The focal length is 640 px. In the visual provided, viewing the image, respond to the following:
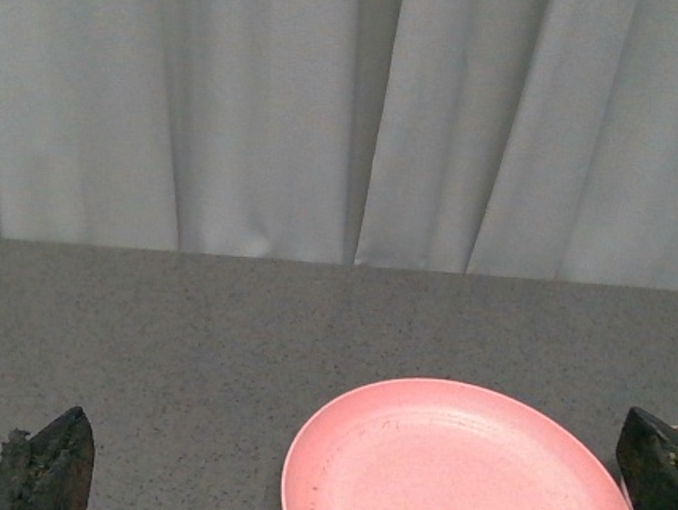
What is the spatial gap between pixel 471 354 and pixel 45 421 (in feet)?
1.242

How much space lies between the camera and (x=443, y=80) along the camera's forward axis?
62.6cm

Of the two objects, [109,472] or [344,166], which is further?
[344,166]

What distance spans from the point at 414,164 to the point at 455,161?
0.148 ft

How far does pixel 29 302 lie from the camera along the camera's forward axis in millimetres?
604

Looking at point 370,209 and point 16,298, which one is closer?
point 16,298

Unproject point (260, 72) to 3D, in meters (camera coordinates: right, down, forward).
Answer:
(-0.077, -0.175, 0.629)

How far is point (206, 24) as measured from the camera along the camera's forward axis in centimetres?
61.2

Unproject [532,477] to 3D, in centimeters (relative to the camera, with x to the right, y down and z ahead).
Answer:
(13.9, 16.0, 45.6)

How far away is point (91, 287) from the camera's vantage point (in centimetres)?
63.7

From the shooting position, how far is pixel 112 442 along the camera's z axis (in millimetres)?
454

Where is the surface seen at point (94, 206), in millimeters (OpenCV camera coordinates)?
(-273, -54, 696)

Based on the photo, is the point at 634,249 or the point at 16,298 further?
the point at 634,249

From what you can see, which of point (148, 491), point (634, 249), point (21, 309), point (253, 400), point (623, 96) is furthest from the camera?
point (634, 249)

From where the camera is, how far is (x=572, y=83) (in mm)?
627

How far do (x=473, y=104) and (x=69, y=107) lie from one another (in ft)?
1.332

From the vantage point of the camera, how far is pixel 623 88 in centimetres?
64.7

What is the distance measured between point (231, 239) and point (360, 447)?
0.333 meters

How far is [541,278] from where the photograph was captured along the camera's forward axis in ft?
2.444

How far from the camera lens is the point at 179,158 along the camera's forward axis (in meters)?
0.681

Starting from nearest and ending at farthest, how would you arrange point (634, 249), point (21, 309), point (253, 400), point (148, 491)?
1. point (148, 491)
2. point (253, 400)
3. point (21, 309)
4. point (634, 249)

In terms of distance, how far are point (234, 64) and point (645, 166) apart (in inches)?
16.72

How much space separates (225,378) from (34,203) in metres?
0.338
